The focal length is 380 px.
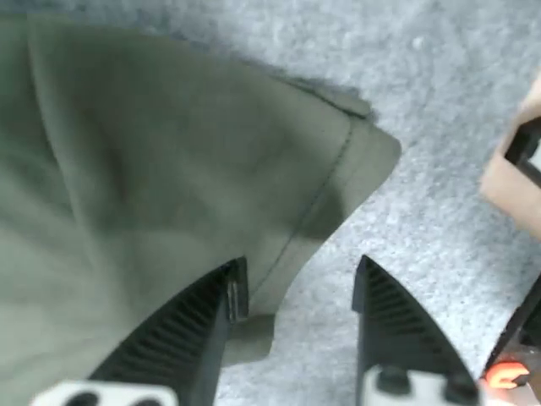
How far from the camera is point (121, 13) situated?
0.324 ft

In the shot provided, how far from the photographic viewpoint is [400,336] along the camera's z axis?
9.0 centimetres

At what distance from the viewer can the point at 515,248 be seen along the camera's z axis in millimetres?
168

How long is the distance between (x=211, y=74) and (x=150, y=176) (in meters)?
0.036

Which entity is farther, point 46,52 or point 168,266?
point 168,266

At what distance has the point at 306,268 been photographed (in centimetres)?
15.8

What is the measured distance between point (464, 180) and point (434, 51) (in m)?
0.052

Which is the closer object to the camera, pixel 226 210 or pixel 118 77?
pixel 118 77

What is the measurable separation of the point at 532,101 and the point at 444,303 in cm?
9.9

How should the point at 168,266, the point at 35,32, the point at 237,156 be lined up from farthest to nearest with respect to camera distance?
1. the point at 168,266
2. the point at 237,156
3. the point at 35,32

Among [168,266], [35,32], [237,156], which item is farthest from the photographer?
[168,266]

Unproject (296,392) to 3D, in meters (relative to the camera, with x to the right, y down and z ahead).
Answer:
(0.015, 0.103, 0.211)

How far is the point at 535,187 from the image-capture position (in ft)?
0.496

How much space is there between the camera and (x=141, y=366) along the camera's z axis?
8.3 centimetres

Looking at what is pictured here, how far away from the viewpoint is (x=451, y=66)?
0.380 ft

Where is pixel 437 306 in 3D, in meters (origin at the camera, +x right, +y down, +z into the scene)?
(0.081, 0.049, 0.184)

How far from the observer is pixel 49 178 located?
111 mm

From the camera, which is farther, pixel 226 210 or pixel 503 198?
pixel 503 198

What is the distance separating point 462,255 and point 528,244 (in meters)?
0.031

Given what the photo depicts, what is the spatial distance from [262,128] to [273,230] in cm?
3.9

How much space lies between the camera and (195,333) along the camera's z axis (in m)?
0.096

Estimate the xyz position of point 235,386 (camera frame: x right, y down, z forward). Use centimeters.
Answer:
(-1.8, 9.6, 20.1)
